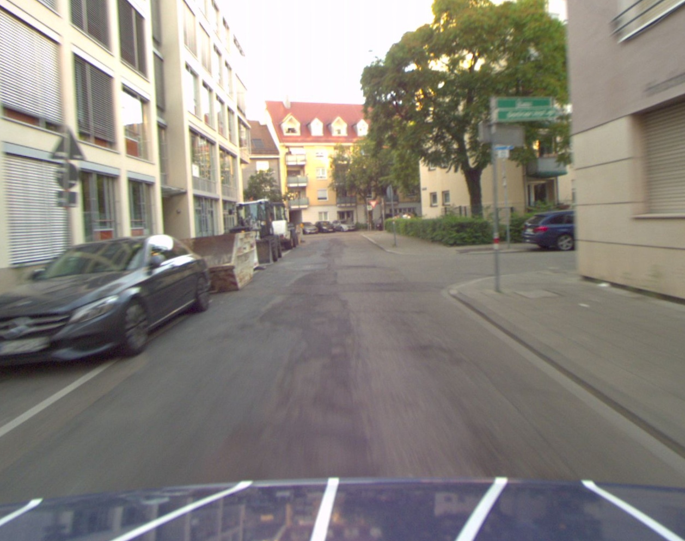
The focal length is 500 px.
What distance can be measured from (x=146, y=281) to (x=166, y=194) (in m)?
16.2

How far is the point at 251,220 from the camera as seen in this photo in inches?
745

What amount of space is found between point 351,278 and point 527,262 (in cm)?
536

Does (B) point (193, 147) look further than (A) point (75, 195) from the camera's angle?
Yes

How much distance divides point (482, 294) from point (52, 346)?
22.8 feet

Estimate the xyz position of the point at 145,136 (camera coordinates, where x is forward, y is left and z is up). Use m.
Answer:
(18.66, 7.66, 5.20)

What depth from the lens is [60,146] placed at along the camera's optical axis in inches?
484

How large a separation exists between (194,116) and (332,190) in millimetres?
41863

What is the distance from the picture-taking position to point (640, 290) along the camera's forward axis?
299 inches

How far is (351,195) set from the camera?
220 feet

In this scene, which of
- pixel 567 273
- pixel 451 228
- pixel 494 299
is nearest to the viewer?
pixel 494 299

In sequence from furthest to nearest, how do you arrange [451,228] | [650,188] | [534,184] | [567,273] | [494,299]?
[534,184] > [451,228] > [567,273] > [494,299] > [650,188]

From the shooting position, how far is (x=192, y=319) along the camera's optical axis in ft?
27.4

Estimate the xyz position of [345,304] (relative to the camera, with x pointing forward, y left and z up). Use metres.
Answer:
(9.36, -0.04, -0.61)

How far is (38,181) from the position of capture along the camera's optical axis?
37.8ft

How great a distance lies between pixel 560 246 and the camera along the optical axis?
693 inches

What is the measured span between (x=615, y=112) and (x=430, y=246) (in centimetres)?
1371

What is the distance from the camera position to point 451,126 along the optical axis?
925 inches

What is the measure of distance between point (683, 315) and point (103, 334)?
23.4ft

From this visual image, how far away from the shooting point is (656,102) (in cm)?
682

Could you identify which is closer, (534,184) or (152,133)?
(152,133)

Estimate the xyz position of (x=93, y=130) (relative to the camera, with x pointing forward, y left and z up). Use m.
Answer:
(14.36, 7.46, 4.20)

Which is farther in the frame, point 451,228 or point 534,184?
point 534,184
